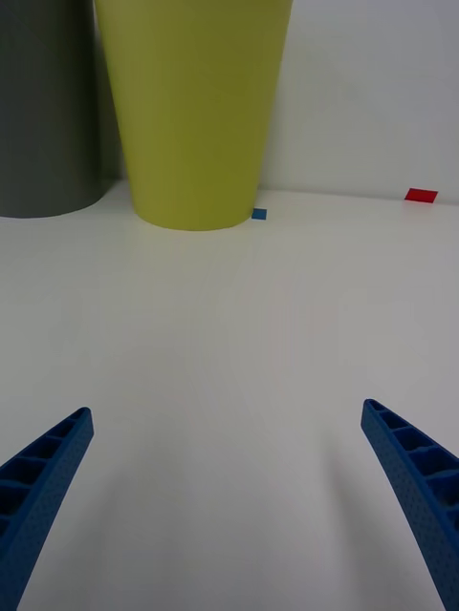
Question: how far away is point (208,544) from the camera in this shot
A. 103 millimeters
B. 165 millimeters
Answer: B

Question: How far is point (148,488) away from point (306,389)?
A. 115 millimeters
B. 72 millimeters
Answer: A

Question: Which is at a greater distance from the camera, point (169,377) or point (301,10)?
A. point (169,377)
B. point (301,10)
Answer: B

